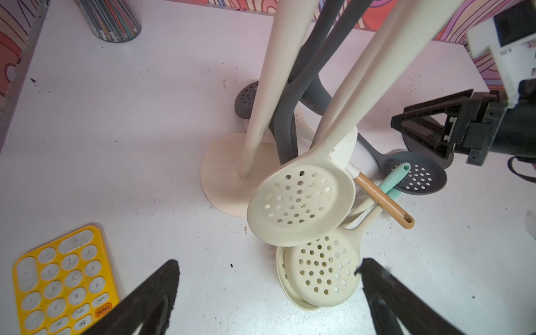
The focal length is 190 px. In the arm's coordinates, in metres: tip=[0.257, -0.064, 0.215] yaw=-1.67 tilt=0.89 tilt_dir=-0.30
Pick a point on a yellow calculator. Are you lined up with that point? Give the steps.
Yellow calculator: pixel (66, 292)
Spot straight below the gripper: (236, 256)
Error right in the picture: about -0.194 m
Error up in the picture: about -0.033 m
Picture right, in the arm's axes = (cos(yaw), sin(yaw)) = (cos(-1.67), sin(-1.67)) = (-0.099, -0.995)
Picture up, in the arm's axes = (-sin(yaw), cos(yaw)) = (0.995, -0.099)
Move = error right * picture right + error up * picture up = -0.194 * (-0.099, -0.995) + (-0.033) * (0.995, -0.099) = (-0.014, 0.196) m
Target = tip + move = (0.257, -0.064) + (-0.014, 0.196) = (0.243, 0.132) m
Length of the move = sqrt((-0.014)^2 + 0.196^2) = 0.196 m
Lined up (within 0.02 m)? 0.196 >= 0.02, so no
